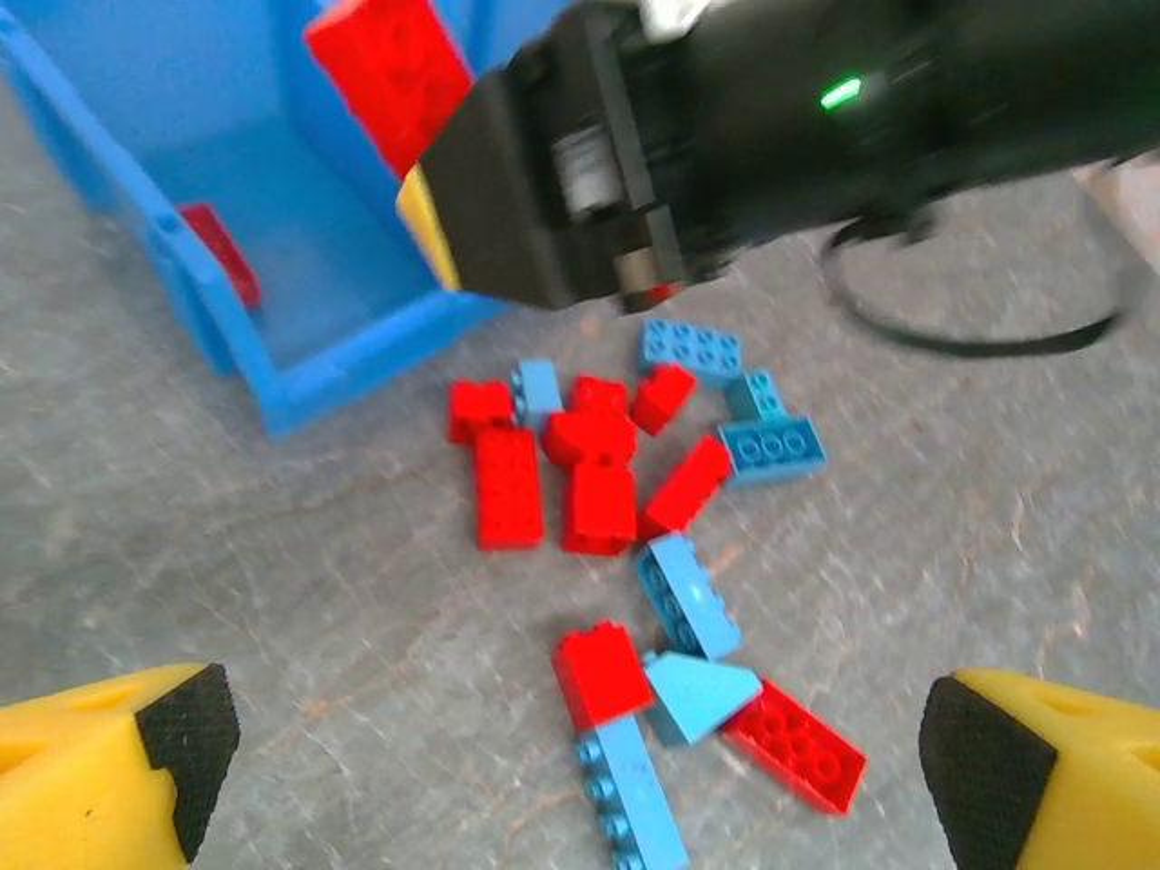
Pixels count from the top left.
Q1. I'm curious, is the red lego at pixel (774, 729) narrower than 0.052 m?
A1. yes

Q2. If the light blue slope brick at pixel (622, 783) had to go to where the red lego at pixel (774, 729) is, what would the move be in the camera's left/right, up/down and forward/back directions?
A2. 0.077 m right, 0.007 m up, 0.040 m forward

